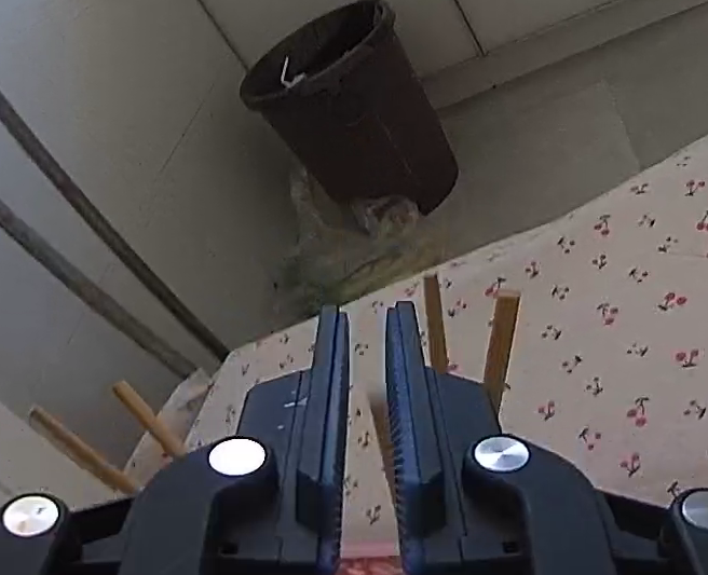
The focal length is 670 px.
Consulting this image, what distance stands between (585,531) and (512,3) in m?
1.104

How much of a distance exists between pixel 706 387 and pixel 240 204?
0.835 metres

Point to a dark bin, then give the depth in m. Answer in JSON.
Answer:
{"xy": [350, 109], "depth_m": 0.887}

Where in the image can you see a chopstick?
(384,442)

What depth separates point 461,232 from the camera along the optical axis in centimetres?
96.7

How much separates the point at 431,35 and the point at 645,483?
0.944m

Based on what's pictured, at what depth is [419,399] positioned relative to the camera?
96 mm

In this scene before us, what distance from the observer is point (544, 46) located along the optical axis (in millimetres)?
1080

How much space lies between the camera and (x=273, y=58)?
1.021 meters

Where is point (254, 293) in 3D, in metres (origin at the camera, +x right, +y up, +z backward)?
(-0.152, -0.012, -1.014)

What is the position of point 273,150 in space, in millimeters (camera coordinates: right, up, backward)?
(-145, 244, -1171)

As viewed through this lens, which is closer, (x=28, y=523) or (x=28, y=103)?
(x=28, y=523)

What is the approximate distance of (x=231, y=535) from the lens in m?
0.074

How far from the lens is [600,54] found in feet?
3.524

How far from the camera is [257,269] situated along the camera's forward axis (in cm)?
103.8

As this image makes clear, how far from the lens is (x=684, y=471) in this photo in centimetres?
30.0

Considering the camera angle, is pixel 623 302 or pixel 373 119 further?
pixel 373 119

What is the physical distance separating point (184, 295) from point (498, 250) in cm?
50.8

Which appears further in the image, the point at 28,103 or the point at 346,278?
the point at 346,278
